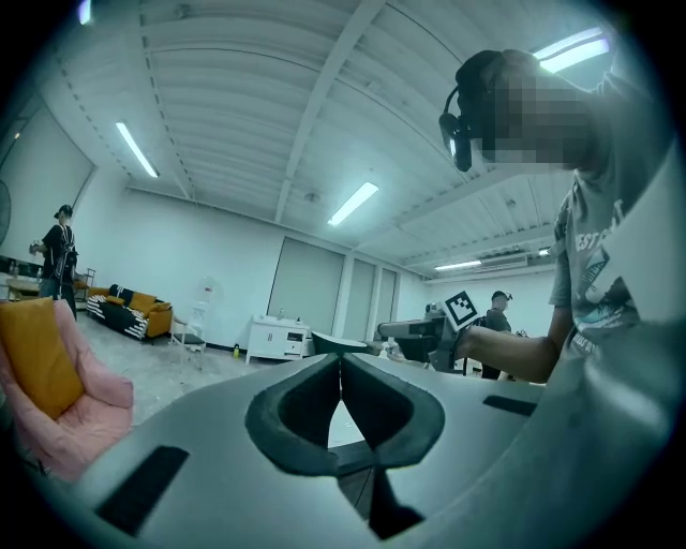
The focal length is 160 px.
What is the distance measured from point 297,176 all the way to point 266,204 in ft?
3.600

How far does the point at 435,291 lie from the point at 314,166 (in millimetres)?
4856

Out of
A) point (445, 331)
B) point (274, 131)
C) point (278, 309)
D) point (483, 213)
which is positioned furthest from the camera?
point (278, 309)

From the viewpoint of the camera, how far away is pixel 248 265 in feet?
9.533

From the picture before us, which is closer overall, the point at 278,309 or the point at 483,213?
the point at 483,213

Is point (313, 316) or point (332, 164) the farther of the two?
point (313, 316)

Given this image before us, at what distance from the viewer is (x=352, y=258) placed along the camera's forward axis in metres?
4.032

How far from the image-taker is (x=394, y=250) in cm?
396.1

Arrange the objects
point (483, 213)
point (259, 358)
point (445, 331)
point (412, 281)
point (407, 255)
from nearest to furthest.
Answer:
1. point (445, 331)
2. point (483, 213)
3. point (259, 358)
4. point (407, 255)
5. point (412, 281)

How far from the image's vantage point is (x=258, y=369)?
2.168 metres

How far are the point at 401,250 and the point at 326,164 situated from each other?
110.35 inches

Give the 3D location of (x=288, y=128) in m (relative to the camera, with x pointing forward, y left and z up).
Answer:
(1.280, 0.532, 1.511)

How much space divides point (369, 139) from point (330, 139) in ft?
1.319

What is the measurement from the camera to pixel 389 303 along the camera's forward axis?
4.461 m

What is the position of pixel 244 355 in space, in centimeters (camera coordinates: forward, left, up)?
(254.5, 176.3, -148.9)

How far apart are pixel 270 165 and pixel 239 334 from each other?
9.429 feet

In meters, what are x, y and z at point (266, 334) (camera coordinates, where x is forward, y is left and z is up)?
(2.460, 1.233, -0.986)

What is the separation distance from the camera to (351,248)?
3.732 m

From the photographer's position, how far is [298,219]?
3.195 m

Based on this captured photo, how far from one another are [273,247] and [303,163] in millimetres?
1893

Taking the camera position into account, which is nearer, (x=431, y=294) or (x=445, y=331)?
(x=445, y=331)

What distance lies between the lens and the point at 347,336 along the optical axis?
12.393 feet

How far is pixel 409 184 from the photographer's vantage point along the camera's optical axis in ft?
6.041
